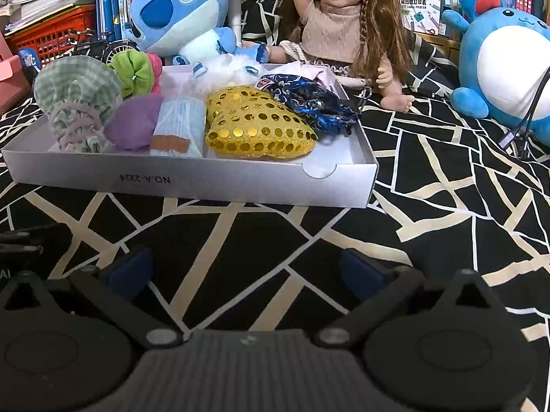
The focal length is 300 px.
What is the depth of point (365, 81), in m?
0.345
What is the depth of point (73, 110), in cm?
19.2
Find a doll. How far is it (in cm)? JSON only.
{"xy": [339, 14], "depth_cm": 32.3}
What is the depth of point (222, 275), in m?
0.145
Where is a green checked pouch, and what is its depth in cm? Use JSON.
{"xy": [74, 94], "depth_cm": 19.0}
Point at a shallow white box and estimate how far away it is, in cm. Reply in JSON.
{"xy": [189, 181], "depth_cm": 18.3}
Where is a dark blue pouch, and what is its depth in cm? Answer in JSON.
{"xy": [312, 102], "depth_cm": 20.3}
